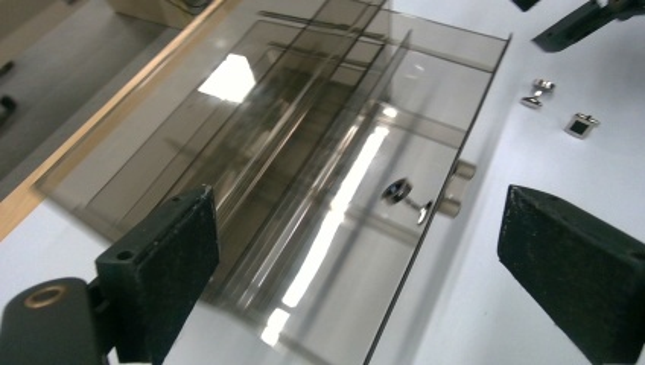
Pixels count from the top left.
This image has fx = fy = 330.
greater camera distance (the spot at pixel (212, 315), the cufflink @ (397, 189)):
The spot at pixel (212, 315).
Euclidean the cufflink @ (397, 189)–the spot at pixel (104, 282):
15.2 cm.
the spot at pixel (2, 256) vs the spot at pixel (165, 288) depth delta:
23.3 cm.
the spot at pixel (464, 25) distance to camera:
35.5 cm.
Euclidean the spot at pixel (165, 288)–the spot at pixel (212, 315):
19.7 cm.
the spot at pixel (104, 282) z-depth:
6.1 cm.
